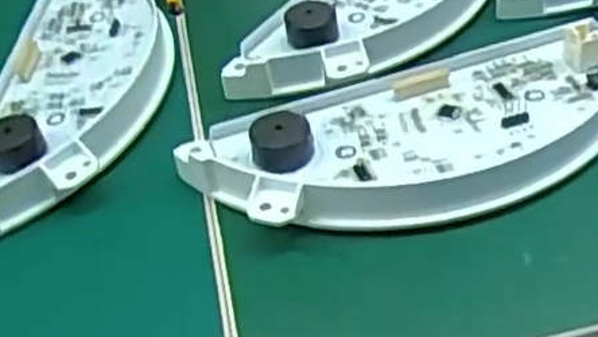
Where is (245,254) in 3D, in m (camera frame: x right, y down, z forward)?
(-0.018, 0.028, 0.283)

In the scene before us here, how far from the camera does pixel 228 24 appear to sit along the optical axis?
1.637ft

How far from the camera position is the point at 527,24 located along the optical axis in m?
0.365

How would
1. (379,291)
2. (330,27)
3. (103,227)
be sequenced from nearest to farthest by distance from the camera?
(379,291) < (103,227) < (330,27)

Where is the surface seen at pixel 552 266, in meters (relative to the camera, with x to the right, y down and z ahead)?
(0.080, 0.031, 0.264)

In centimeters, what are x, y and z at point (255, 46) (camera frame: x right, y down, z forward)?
(-1.8, -5.0, 34.8)

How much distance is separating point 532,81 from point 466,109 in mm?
30

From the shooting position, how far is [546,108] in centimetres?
29.7

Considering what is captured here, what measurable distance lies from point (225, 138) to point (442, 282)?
0.306 ft

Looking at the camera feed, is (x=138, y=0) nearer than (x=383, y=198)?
No

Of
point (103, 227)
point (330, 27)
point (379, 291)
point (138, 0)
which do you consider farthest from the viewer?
point (138, 0)

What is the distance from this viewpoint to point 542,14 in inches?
14.24

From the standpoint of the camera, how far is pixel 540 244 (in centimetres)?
26.9

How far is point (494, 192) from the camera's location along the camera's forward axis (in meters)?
0.276

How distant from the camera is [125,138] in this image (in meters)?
0.318

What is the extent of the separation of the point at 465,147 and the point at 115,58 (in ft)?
0.502

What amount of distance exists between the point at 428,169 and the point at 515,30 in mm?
116

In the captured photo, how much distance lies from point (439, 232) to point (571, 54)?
0.090 m

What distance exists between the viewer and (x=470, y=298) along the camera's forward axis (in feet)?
0.868

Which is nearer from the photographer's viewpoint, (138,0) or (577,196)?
(577,196)

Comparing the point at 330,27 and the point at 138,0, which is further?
the point at 138,0

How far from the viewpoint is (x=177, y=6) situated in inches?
16.05
